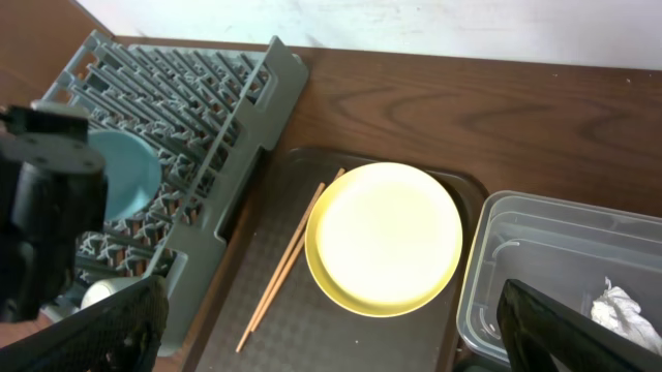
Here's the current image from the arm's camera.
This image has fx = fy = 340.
[request] Give me the width of the plate located at [385, 225], please. (in centimeters) Tell me briefly.
[reply] Around 18.5cm across.
[request] Which is nearer to us in this shot, the plate located at [385, 225] or the white tissue? Answer in a sentence.
[reply] I'd say the white tissue.
[request] How far apart, point to point, are the white tissue located at [614, 311] and the plate located at [385, 225] (centimeters)? Tell me briefly.
[reply] Roughly 22.7cm.
